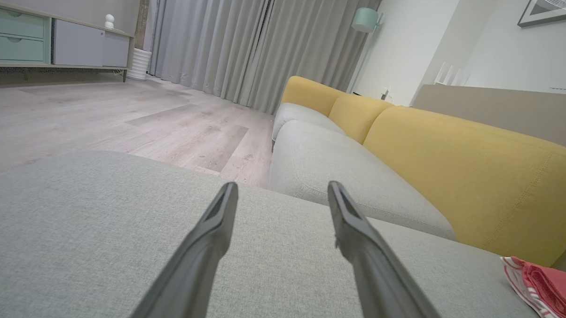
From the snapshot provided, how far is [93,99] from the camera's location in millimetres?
1686

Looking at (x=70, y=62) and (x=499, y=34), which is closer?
(x=499, y=34)

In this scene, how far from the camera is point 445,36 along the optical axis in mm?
1667

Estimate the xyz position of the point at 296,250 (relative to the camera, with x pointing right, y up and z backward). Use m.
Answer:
(0.018, -0.117, -0.287)

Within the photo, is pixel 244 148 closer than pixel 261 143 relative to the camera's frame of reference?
Yes

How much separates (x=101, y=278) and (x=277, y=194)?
304 mm

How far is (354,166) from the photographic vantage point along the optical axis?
831 mm

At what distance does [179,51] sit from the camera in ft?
11.240

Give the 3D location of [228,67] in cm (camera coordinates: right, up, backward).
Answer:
(-82.4, 137.8, -349.9)

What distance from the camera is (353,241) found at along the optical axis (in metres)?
0.077

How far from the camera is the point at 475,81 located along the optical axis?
1.597m

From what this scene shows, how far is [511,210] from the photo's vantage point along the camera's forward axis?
624mm

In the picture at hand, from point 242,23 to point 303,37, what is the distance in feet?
2.916

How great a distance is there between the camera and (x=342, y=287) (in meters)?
0.251

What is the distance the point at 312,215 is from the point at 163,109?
205.1 centimetres

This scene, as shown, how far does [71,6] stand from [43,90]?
97.4 centimetres

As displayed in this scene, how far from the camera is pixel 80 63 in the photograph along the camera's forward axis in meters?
1.839

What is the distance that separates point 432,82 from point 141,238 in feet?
6.954

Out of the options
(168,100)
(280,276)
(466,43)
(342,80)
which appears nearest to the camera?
(280,276)

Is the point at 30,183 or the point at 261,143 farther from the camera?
the point at 261,143

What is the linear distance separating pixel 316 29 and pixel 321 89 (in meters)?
1.210

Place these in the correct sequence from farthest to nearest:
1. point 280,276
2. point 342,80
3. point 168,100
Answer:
point 342,80, point 168,100, point 280,276

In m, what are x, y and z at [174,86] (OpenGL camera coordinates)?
(-1.533, 1.025, -3.260)
